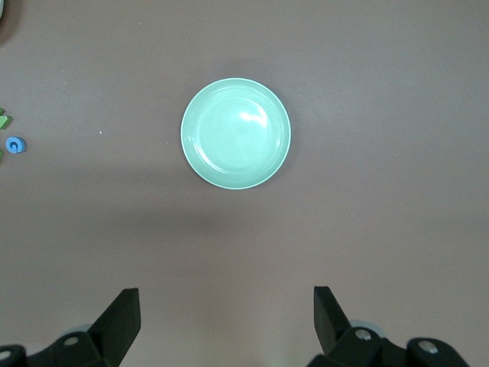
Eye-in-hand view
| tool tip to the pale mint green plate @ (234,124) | 423 mm |
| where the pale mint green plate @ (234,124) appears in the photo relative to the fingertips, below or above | above |
